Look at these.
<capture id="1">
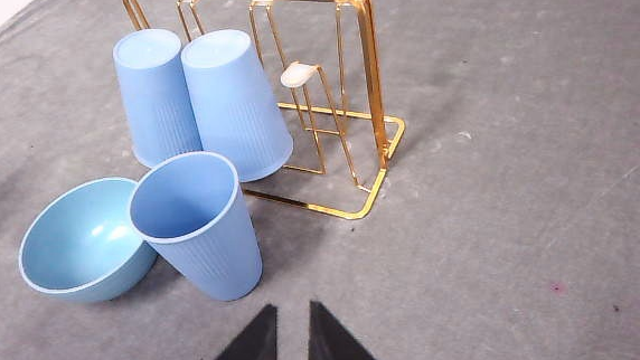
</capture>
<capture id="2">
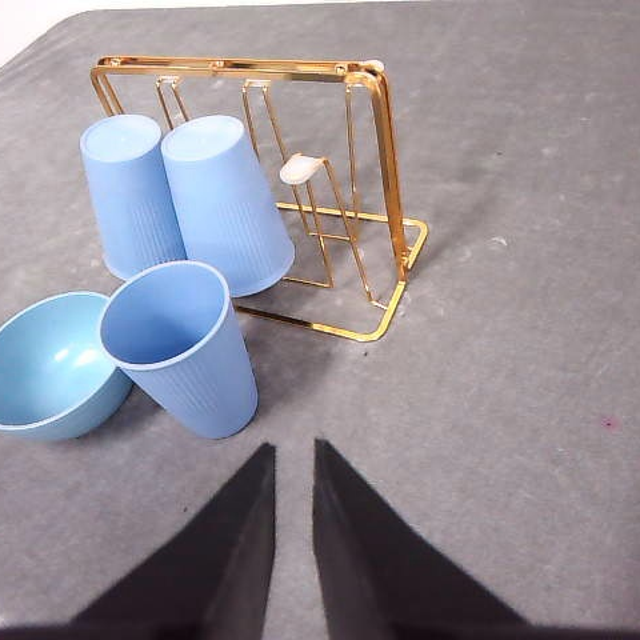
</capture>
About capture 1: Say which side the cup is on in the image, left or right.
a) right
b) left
b)
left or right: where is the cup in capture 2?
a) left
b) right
a)
